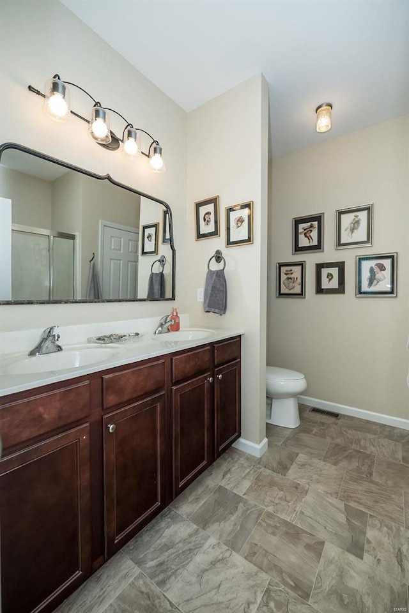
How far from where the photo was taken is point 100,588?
103cm

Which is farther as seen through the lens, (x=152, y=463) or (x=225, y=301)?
(x=225, y=301)

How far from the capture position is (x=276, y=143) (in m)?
2.68

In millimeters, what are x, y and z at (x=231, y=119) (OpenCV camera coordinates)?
(207, -1465, 1984)

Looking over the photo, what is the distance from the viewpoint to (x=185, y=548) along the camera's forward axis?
3.92 ft

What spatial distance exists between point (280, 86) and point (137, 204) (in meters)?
1.45

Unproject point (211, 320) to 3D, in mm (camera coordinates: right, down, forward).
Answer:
(61, 120, 2121)

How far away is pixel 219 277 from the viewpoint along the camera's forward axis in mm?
1977

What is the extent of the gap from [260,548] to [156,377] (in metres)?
0.93

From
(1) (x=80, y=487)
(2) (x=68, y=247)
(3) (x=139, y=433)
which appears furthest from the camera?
(2) (x=68, y=247)

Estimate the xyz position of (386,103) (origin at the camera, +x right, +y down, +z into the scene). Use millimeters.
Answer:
(1520, -1696, 2117)

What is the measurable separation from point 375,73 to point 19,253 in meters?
2.66

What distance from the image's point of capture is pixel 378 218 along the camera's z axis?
235cm

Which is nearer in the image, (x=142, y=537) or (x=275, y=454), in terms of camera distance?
(x=142, y=537)

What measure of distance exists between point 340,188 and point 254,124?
1216 mm

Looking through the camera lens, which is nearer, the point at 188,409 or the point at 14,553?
the point at 14,553

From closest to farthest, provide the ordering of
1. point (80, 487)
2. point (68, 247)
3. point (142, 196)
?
1. point (80, 487)
2. point (68, 247)
3. point (142, 196)

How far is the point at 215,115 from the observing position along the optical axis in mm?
2090

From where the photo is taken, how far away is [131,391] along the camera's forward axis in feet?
3.70

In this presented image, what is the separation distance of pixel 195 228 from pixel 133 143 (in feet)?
2.49

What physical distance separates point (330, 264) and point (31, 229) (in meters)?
2.53

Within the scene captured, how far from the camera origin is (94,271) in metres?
1.57

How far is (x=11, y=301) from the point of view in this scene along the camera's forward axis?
1231 millimetres
